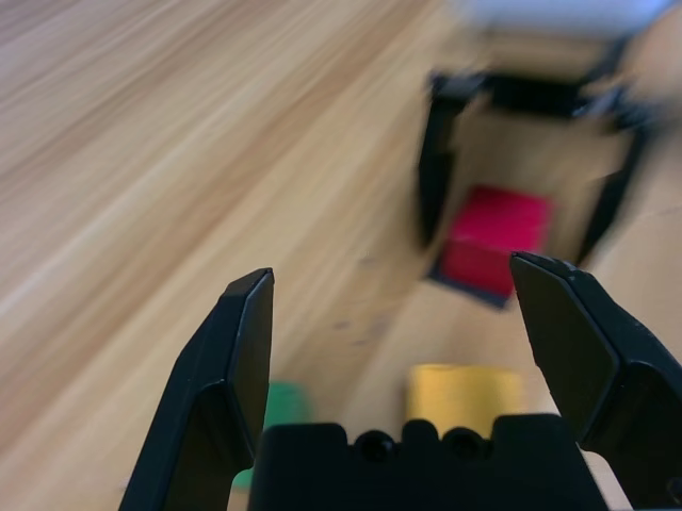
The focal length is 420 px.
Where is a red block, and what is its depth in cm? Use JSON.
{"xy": [498, 223], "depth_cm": 22.2}
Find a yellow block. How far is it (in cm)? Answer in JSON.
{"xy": [476, 388], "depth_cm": 17.0}
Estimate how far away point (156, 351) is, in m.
0.238
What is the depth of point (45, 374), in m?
0.236
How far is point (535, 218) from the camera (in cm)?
22.1
